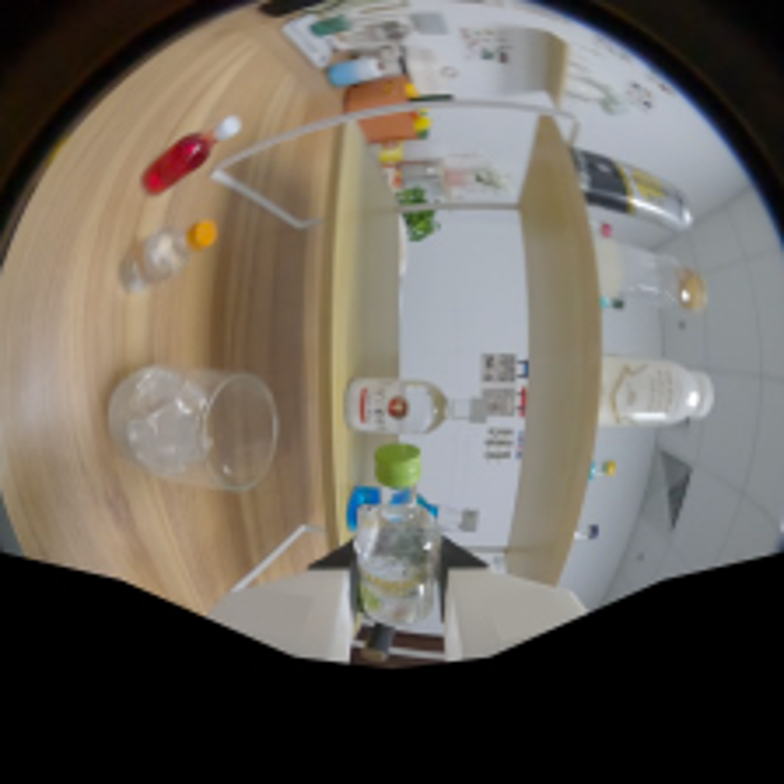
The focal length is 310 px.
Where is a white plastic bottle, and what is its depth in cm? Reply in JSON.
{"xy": [372, 404], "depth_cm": 20.6}
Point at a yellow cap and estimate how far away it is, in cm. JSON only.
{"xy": [204, 232], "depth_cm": 13.8}
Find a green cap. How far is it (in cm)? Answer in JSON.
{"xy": [397, 467], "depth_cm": 10.0}
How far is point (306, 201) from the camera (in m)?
0.41
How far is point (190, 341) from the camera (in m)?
0.24
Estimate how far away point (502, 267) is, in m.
1.81
